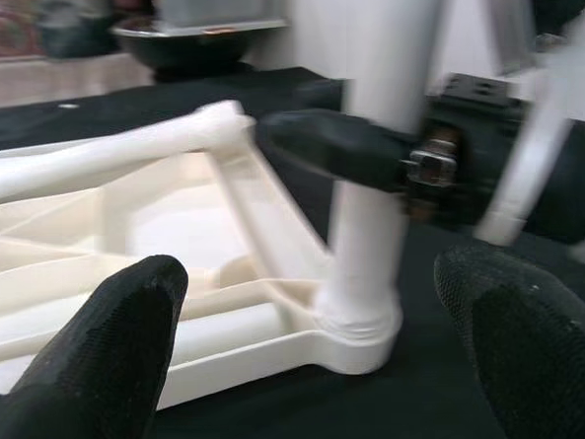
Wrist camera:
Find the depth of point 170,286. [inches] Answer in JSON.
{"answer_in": 3.5}

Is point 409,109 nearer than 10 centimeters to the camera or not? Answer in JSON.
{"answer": false}

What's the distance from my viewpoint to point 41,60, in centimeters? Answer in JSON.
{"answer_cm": 99.3}

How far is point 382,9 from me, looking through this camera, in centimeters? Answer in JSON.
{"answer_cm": 15.2}

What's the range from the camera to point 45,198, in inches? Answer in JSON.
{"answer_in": 14.6}

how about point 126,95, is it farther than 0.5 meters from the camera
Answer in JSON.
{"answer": true}

